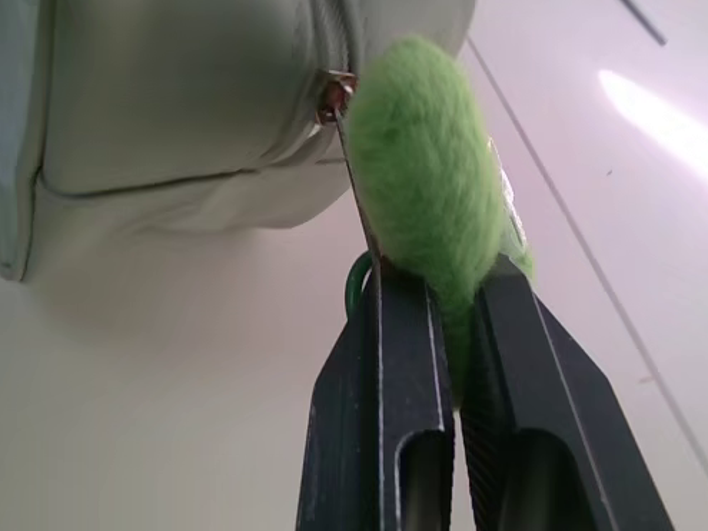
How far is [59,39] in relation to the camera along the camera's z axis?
0.088 m

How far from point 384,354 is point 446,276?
0.015 m

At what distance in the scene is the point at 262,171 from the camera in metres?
0.127

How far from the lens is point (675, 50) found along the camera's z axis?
0.458 metres

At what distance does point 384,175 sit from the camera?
0.071 metres

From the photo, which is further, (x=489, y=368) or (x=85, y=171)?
(x=85, y=171)

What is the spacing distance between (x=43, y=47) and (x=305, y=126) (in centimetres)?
4.7

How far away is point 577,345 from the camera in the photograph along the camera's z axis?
0.067 metres

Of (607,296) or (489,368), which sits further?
(607,296)

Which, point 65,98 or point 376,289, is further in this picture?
point 65,98

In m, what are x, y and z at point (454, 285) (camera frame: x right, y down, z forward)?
(0.013, 0.002, 0.073)

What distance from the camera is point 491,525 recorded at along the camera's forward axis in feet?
0.226

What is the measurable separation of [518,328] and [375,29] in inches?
2.68

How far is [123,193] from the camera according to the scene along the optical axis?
12.4cm

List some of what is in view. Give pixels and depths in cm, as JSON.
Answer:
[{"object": "green plush keychain", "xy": [426, 198], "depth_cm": 7.0}]

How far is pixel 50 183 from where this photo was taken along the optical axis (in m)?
0.118

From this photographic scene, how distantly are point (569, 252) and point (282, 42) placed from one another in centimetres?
23.3

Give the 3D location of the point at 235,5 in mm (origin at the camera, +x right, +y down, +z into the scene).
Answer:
(-20, -43, 92)
